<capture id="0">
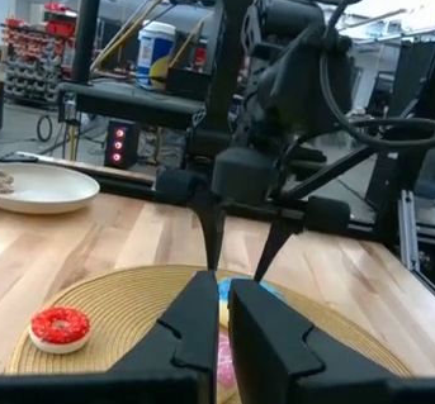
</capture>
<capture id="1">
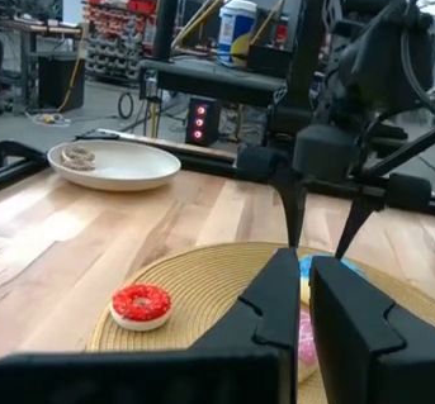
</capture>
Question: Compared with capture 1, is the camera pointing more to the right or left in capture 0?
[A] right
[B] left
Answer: A

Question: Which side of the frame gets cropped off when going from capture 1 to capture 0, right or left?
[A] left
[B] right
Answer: A

